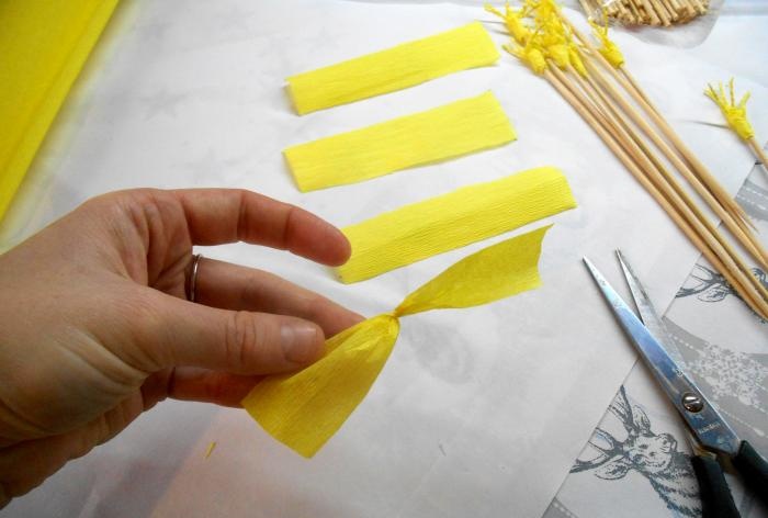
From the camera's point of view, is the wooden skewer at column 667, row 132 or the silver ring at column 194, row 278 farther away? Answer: Looks like the wooden skewer.
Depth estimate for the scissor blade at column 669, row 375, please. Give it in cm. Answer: The depth is 38.2 cm.
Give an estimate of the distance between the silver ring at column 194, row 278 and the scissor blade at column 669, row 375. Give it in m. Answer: About 0.207 m.
